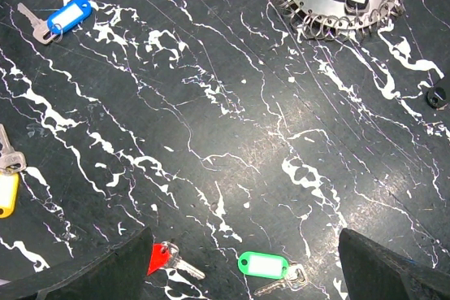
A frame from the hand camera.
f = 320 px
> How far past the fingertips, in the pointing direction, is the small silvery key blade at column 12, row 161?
around 5.6 in
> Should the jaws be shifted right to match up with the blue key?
nope
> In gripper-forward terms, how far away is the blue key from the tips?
around 10.3 in
